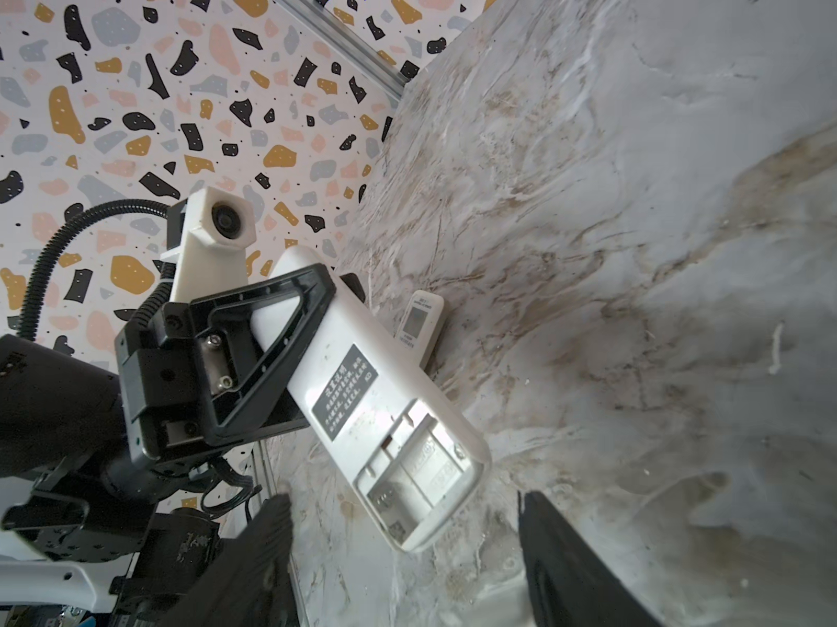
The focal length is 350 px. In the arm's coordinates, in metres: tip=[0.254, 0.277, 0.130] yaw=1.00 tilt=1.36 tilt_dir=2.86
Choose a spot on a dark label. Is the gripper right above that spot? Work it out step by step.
Dark label: pixel (345, 392)
Where the gripper would land: (624, 561)
Gap right in the image: about -0.034 m
Gap up in the image: about 0.049 m
Image right, in the arm's axes = (cos(yaw), sin(yaw)) = (cos(1.00), sin(1.00)) = (0.540, 0.841)
Image up, in the arm's axes = (-sin(yaw), cos(yaw)) = (-0.841, 0.540)
Move = gap right * image right + gap up * image up = -0.034 * (0.540, 0.841) + 0.049 * (-0.841, 0.540) = (-0.060, -0.002) m
Target = tip + move = (0.254, 0.277) + (-0.060, -0.002) = (0.194, 0.275) m
Distance to move = sqrt((-0.060)^2 + (-0.002)^2) = 0.060 m
Lined up (within 0.02 m)? 0.060 >= 0.02, so no
